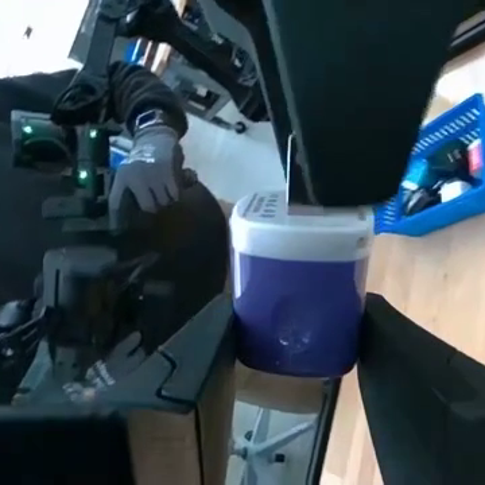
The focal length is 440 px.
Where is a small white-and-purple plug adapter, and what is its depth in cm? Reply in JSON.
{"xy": [298, 284], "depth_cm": 8.4}
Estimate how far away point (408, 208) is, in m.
0.52
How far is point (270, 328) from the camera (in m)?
0.09
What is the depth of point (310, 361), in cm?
8.8
